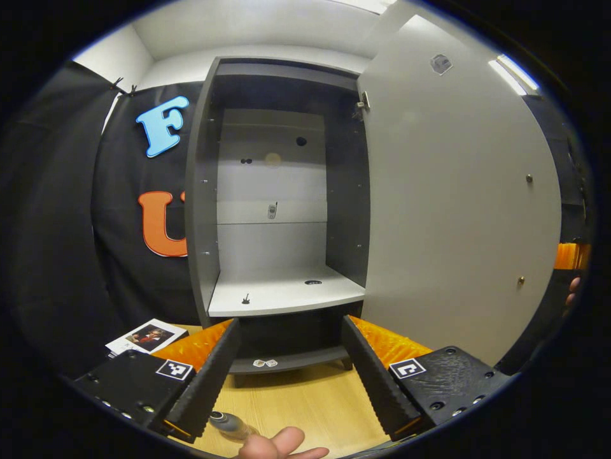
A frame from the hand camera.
does the camera sit more than 800 millimetres from the printed photo card seen at (x=146, y=336)
Yes or no?

no

Tell me the distance between the camera and point (x=220, y=169). I need it in mm. Answer in a sentence.

It's roughly 537 millimetres from the lens.

Which sits further from the lens, point (x=413, y=154) or point (x=174, y=295)? Answer in a sentence.

Point (x=174, y=295) is the farther one.

What is the depth value of point (x=280, y=134)? I need it in mm. Tell me briefly.

Estimated at 590 millimetres.

